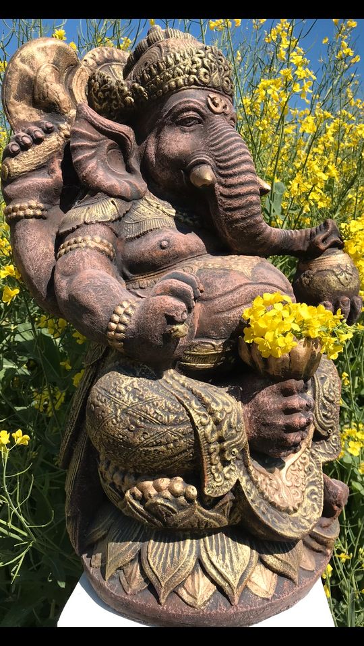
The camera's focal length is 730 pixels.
What's the distance to the stone bowl at [286, 363] from the camera position? (Unit: meters)
0.651
the white stand further than 0.29 m from cam
yep
Depth estimate for the ornate crown, please. (Unit: meters)
0.695
If I'm looking through this camera, how far away is the point at [347, 276]? (Unit: meters)
0.757
